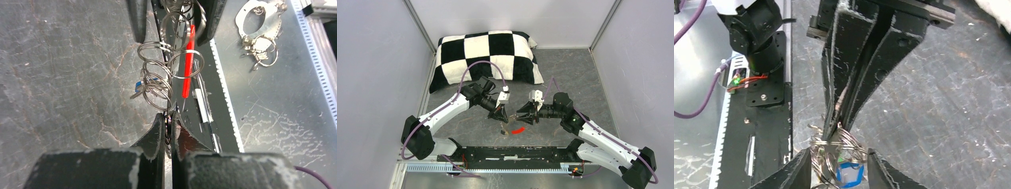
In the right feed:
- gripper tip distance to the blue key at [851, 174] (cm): 5.4
